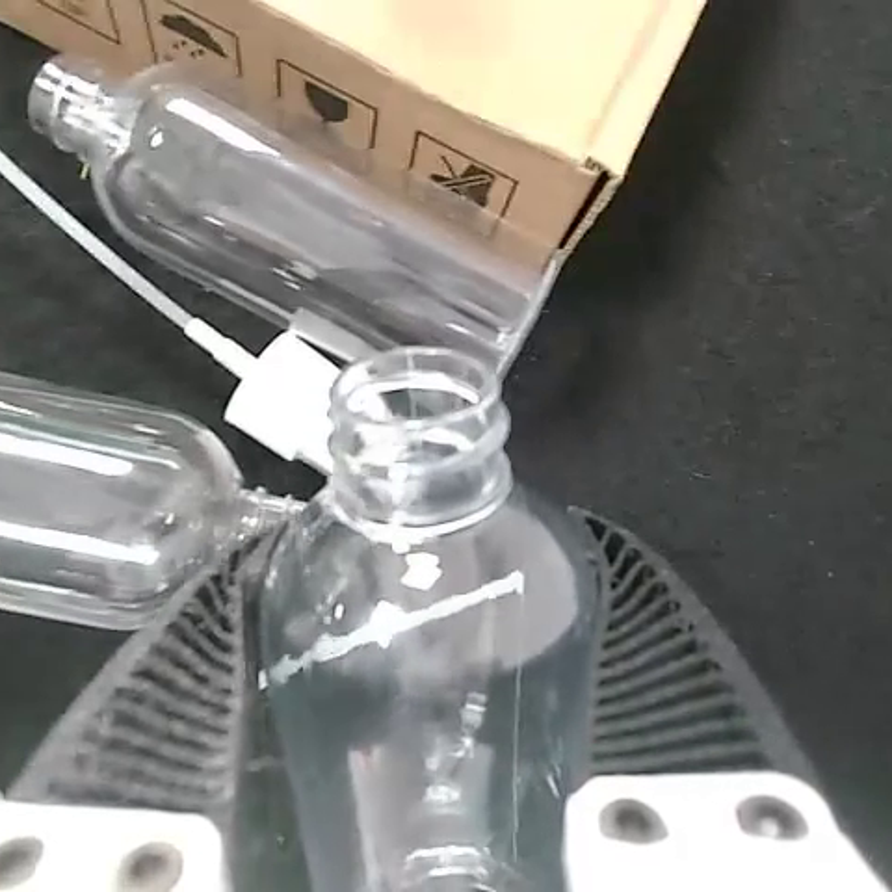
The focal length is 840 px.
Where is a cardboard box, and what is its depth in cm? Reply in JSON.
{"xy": [511, 106], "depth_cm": 15.8}
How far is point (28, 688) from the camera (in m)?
0.164
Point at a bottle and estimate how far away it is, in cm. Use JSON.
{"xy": [428, 617], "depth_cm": 10.5}
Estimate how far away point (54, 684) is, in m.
0.165
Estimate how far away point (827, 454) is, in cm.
20.7
